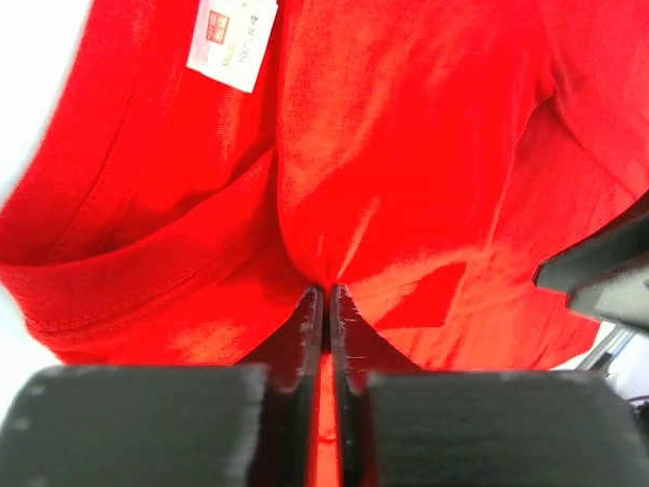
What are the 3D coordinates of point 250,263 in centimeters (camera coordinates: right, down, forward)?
(-2.8, 0.7, 15.9)

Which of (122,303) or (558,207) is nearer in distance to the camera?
(122,303)

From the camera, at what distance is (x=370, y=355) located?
84 millimetres

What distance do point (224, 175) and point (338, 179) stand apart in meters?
0.05

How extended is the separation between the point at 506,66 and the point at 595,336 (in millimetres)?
481

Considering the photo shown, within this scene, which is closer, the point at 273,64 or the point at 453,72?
the point at 273,64

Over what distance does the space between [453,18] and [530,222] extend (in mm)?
170

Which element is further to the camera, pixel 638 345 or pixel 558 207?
pixel 638 345

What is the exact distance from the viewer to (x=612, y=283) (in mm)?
190

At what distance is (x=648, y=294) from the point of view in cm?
19.1

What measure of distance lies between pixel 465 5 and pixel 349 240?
4.81 inches

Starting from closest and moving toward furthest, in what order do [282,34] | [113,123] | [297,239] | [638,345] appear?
[113,123] → [282,34] → [297,239] → [638,345]

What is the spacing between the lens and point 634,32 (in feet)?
0.98

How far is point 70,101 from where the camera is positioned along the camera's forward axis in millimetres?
105

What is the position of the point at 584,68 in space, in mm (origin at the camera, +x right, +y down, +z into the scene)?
(176, -118, 274)

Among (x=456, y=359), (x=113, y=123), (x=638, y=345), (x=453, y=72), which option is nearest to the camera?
(x=113, y=123)

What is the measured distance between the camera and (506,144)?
22.9 centimetres

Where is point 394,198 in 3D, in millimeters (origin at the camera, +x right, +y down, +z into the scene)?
(32, -21, 188)

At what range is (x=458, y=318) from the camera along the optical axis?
28.1 centimetres

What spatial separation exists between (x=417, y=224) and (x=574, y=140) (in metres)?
0.19

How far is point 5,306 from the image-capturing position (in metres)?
0.11

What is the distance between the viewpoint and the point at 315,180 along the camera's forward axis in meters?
0.16
